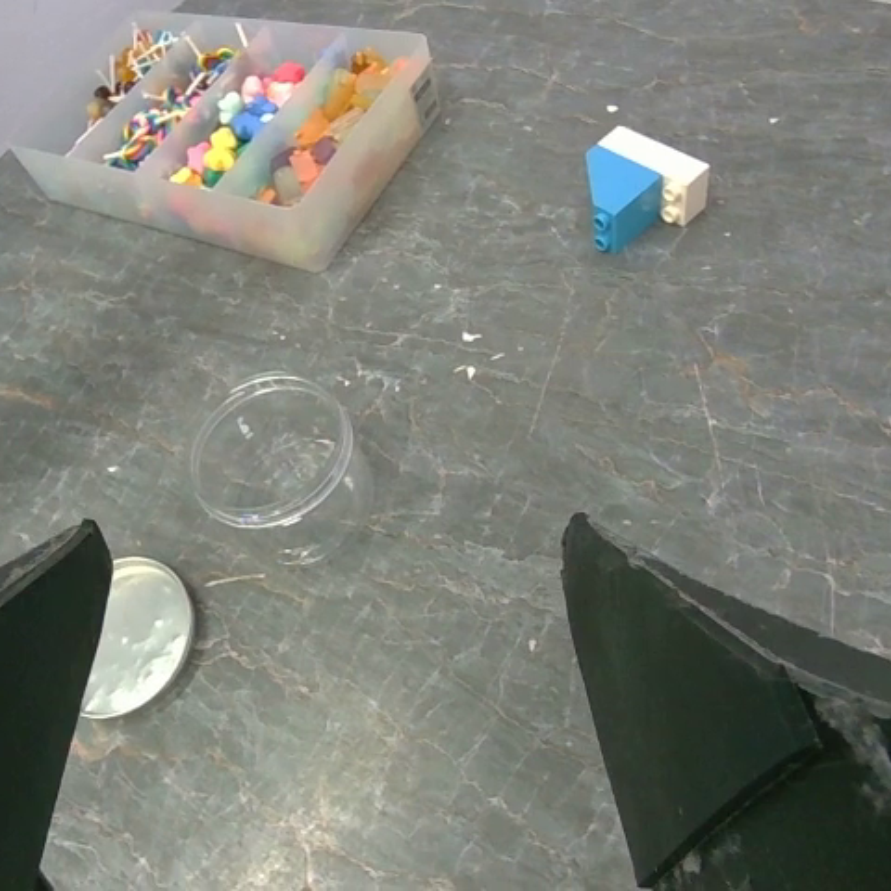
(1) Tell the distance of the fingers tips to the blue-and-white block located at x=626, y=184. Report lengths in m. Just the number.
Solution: 0.376
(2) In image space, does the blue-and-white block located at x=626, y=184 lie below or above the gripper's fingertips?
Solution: above
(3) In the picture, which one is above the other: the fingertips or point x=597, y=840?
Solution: the fingertips
